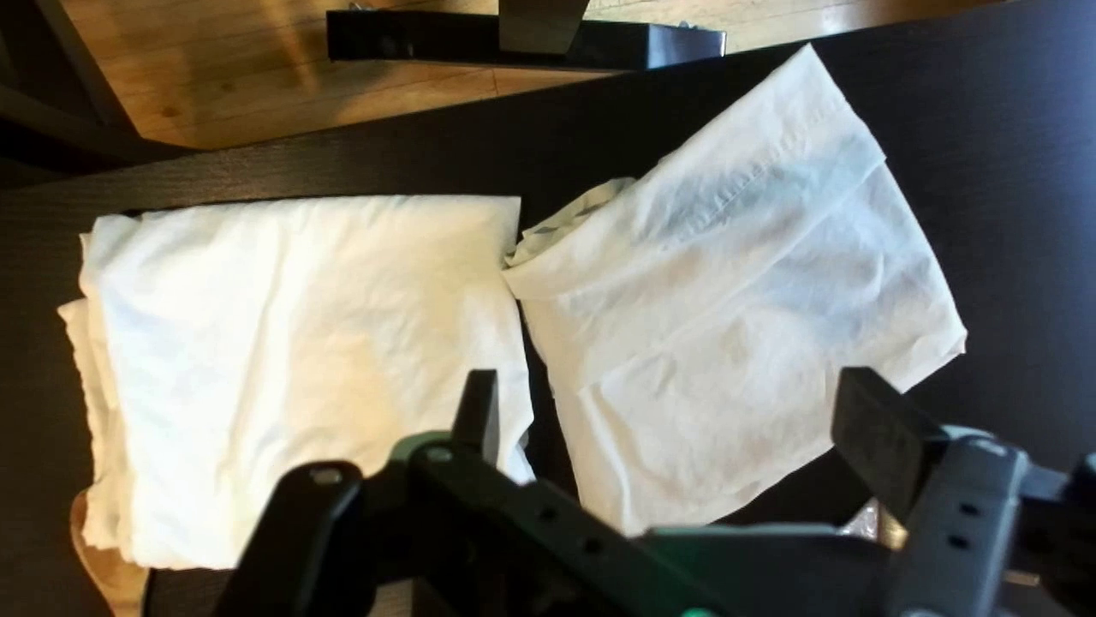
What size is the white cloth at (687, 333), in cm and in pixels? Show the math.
Physical size ≈ 25.7 cm
Endpoints: (560, 418), (899, 193)
Size in pixels = sqrt((899 - 560)^2 + (418 - 193)^2) = 407 px
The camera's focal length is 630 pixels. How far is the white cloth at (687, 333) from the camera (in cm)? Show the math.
Depth = focal length * physical size / size in pixels = 630 * 25.7 / 407 = 39.8 cm
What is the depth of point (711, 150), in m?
0.360
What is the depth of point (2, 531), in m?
0.421
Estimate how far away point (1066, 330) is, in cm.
44.9
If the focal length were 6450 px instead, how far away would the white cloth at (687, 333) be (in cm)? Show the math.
Depth = focal length * physical size / size in pixels = 6450 * 25.7 / 407 = 407.3 cm
